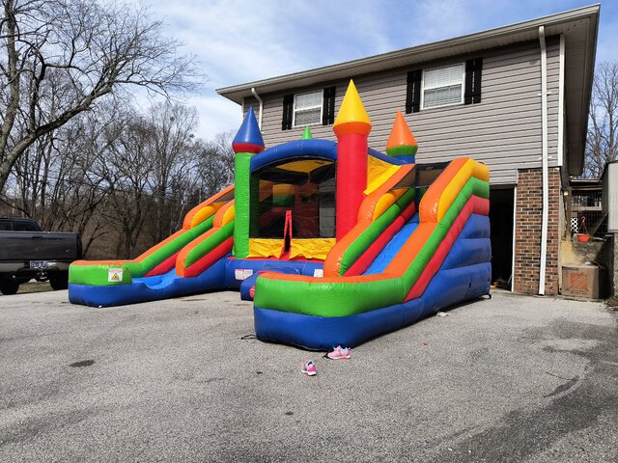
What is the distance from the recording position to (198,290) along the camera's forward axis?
8508 mm

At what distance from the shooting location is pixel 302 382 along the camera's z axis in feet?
10.9

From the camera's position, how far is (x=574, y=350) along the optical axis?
14.2 feet

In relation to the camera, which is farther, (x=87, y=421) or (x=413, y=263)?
(x=413, y=263)

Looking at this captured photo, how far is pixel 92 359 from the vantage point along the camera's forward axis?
154 inches

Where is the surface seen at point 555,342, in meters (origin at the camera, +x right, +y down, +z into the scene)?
(2.76, 1.25, 4.66)

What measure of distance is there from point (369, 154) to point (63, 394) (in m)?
6.16

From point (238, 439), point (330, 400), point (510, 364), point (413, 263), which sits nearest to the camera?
point (238, 439)

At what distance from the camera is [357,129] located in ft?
24.0

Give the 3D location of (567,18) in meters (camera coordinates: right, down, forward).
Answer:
(5.34, -4.40, 8.59)

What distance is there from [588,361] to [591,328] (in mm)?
1839

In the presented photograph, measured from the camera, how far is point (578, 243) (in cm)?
1030

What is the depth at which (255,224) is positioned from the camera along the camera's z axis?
8.87 m

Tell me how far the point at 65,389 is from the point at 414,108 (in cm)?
1011

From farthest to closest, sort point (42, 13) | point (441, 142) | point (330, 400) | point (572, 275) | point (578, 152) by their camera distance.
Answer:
point (578, 152)
point (42, 13)
point (441, 142)
point (572, 275)
point (330, 400)

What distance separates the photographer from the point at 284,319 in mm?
4312

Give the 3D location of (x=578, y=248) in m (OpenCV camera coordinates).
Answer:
(6.68, 0.42, 10.28)

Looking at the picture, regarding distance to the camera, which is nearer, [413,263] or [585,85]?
[413,263]

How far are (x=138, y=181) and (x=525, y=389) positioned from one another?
26.7 meters

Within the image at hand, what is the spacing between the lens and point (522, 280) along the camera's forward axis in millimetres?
9297

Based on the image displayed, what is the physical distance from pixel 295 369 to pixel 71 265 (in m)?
5.33

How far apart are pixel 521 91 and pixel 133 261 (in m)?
9.20

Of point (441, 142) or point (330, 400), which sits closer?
point (330, 400)
